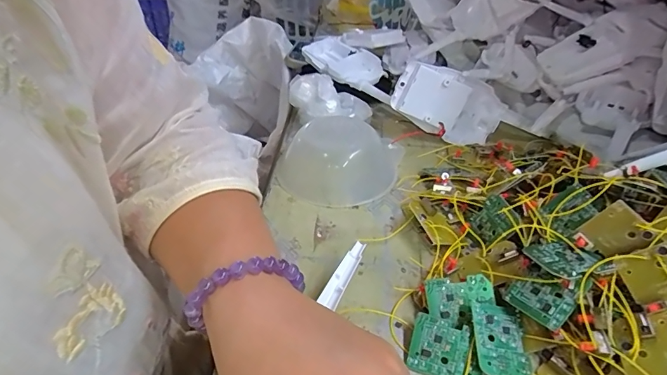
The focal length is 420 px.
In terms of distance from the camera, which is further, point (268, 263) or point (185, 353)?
point (185, 353)

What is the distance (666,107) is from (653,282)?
0.634 feet

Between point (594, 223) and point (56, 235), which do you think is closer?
point (56, 235)

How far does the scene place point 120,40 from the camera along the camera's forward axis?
0.812 ft

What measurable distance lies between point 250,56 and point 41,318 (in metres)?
0.617

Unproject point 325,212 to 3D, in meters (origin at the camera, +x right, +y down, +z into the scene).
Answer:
(-0.007, 0.021, 0.347)

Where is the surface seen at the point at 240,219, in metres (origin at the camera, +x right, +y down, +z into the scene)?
(-0.056, 0.020, 0.250)

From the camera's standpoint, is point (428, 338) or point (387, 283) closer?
point (428, 338)

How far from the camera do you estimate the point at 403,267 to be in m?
0.308

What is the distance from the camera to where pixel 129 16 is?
252 millimetres

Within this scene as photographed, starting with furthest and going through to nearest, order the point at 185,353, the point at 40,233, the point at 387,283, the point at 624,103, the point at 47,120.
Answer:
the point at 624,103 > the point at 185,353 > the point at 387,283 > the point at 47,120 > the point at 40,233

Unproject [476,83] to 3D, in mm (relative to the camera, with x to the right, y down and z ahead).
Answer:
(141, -103, 420)

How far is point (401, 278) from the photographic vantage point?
300 millimetres

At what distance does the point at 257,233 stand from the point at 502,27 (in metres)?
0.391

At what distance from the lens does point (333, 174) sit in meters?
0.359

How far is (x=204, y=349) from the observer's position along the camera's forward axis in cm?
36.3

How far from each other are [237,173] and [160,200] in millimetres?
51

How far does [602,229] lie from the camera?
265 millimetres

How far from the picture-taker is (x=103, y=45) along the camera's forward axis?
0.771 feet

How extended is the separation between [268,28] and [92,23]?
46.9 centimetres

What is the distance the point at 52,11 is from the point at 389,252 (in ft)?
0.824

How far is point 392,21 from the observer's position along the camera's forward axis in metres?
0.635

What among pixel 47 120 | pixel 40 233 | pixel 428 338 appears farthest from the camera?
pixel 428 338
